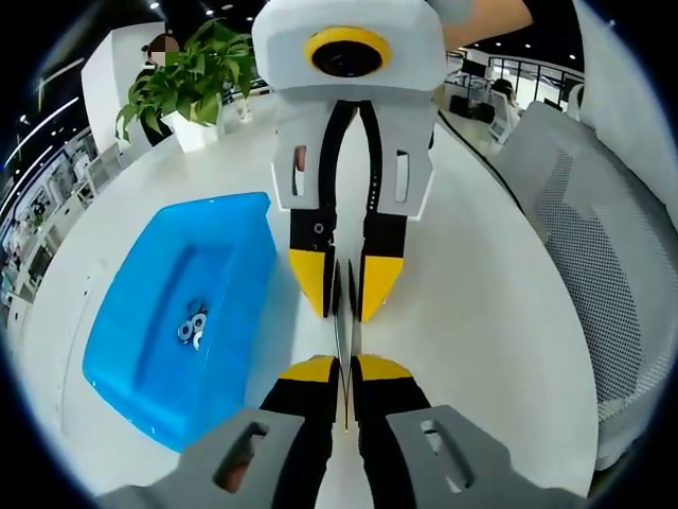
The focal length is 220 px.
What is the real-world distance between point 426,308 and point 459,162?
26.9 cm

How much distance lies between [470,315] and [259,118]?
74.8 cm

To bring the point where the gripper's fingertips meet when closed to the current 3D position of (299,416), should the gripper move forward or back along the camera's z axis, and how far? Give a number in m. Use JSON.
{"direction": "back", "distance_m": 0.060}

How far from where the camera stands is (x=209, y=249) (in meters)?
0.184

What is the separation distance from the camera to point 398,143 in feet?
0.316

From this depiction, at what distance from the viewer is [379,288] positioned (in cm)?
12.0

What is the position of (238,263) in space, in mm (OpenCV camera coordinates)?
(-59, 4, 116)

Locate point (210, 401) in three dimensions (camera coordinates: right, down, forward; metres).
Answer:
(-0.058, 0.064, 0.070)

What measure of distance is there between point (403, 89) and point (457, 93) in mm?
5649

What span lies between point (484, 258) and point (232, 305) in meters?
0.193

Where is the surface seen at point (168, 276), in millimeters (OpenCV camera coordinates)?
(-159, 19, 159)

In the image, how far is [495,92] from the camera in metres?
1.349

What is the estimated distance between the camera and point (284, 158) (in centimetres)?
10.5

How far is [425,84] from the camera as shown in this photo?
6.5 centimetres

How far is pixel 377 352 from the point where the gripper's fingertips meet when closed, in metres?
0.018

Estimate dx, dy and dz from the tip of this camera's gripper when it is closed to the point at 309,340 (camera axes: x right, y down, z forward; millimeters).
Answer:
(-24, -6, 15)

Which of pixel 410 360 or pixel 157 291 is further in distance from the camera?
pixel 157 291

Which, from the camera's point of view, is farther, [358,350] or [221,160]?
[221,160]

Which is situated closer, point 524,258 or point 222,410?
point 222,410

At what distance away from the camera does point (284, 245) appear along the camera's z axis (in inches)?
7.36

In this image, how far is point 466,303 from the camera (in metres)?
0.140

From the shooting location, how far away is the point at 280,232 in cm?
19.8

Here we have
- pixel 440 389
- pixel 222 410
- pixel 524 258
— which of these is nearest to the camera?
pixel 222 410

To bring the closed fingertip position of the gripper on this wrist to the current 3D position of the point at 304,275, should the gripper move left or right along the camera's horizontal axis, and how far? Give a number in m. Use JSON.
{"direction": "left", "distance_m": 0.025}

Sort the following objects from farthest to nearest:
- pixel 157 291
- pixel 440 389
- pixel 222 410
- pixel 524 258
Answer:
1. pixel 524 258
2. pixel 157 291
3. pixel 440 389
4. pixel 222 410

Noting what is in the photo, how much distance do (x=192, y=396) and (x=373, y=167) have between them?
134mm

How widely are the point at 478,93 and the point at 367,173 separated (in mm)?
5685
